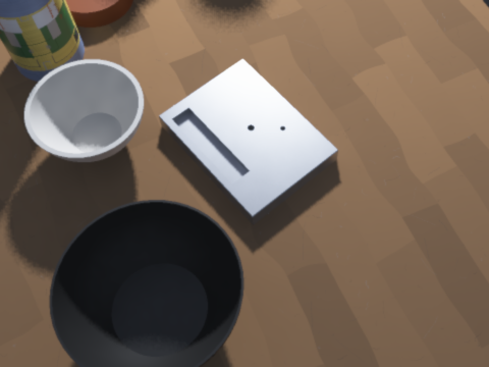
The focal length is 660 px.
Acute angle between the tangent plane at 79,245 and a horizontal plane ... 78 deg
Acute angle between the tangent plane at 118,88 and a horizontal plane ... 62 deg
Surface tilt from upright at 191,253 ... 40 deg
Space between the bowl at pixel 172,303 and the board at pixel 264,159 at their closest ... 4.1 cm
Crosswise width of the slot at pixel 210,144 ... 1.7 cm
